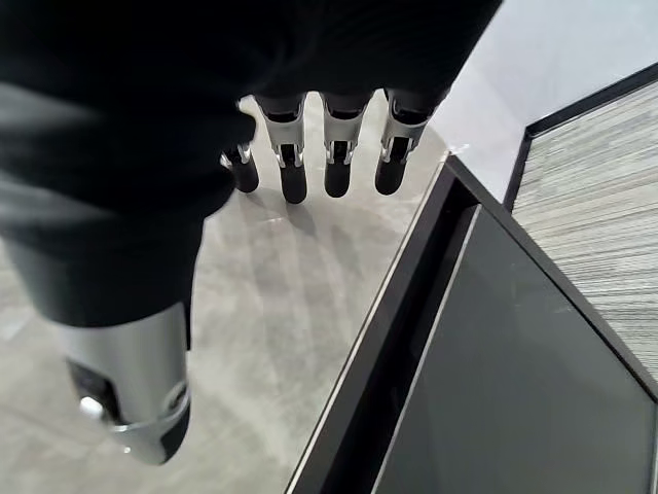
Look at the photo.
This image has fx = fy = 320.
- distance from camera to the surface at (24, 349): 132 millimeters.
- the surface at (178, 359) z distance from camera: 75 millimeters.
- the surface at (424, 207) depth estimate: 249 millimeters.
